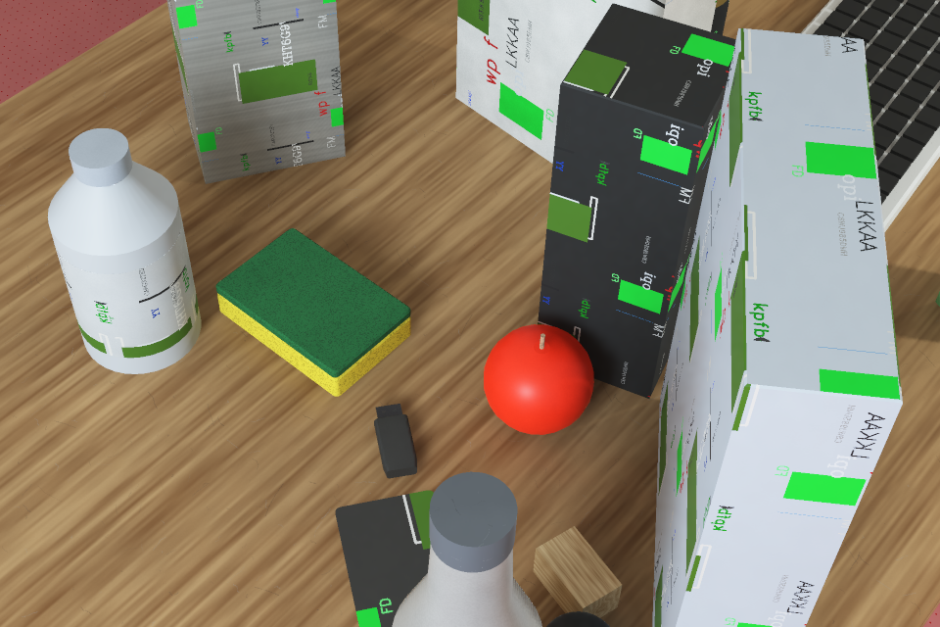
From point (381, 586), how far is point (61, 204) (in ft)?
0.851

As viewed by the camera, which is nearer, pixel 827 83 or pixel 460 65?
pixel 827 83

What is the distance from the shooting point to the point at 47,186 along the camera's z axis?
2.936 feet

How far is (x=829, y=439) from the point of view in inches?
19.18

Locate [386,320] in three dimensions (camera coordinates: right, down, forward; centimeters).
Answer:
(-4.8, 0.4, 79.7)

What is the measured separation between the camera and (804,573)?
0.556 metres

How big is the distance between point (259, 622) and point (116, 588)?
7.7 centimetres

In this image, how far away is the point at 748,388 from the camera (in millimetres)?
471

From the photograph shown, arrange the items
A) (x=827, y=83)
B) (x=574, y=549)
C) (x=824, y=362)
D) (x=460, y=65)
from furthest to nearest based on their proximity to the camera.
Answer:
(x=460, y=65) → (x=574, y=549) → (x=827, y=83) → (x=824, y=362)

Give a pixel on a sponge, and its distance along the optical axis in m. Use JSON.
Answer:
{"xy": [314, 311], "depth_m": 0.801}

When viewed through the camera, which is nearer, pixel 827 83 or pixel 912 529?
pixel 827 83

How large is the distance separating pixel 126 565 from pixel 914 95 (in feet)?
1.961

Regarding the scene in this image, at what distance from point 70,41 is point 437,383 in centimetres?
140.1

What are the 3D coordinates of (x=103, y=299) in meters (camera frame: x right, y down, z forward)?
(-0.197, -0.008, 0.750)

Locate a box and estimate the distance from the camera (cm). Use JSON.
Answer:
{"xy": [630, 188], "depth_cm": 68.5}

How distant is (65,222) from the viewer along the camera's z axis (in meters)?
0.726

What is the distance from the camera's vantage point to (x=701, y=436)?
1.893 ft

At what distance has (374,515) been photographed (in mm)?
741

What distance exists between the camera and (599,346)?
30.74 inches
